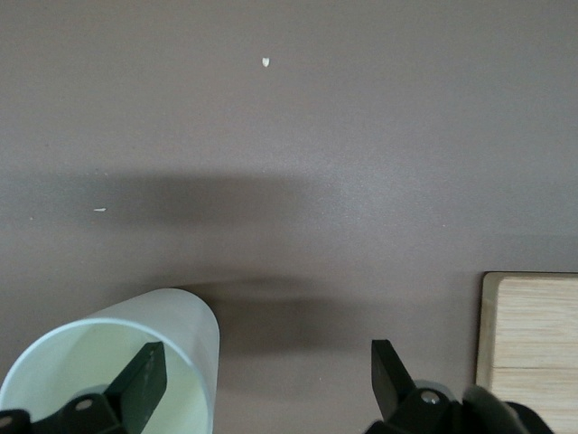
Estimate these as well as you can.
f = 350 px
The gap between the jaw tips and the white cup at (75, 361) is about 8.8 cm.
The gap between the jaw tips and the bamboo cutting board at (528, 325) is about 14.9 cm.
